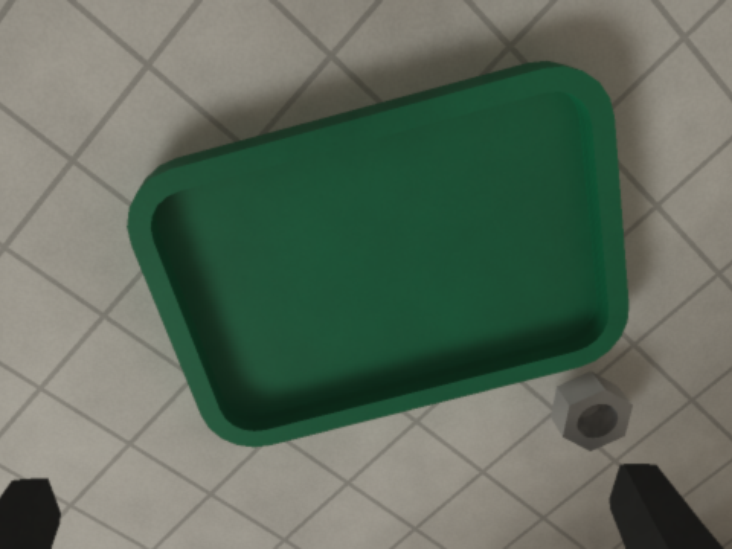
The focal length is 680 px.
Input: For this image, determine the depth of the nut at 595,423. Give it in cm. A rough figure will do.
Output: It's about 21 cm away.
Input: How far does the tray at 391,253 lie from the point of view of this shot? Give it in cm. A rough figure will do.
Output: I'd say 18 cm.
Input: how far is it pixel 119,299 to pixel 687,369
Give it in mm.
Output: My estimate is 169 mm.
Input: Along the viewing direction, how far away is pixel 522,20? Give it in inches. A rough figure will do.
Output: The depth is 7 in.
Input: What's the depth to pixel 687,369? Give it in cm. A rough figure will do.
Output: That's 21 cm.
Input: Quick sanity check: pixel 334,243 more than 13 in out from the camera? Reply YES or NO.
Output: NO
